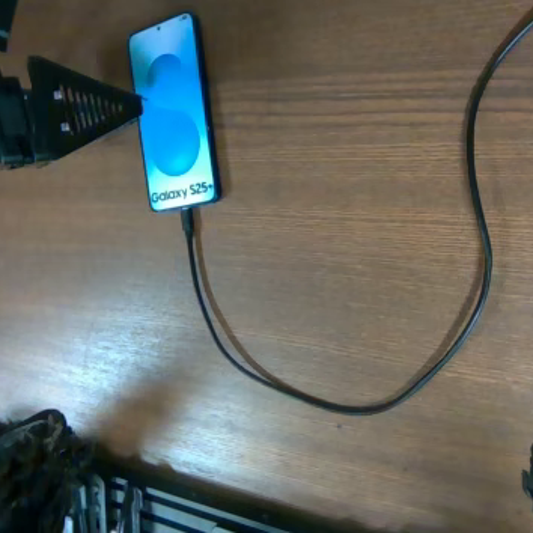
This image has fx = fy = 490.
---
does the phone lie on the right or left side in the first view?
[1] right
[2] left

2

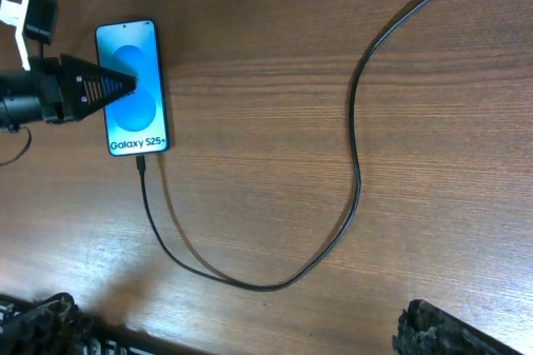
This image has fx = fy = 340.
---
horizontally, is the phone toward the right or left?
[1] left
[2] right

1

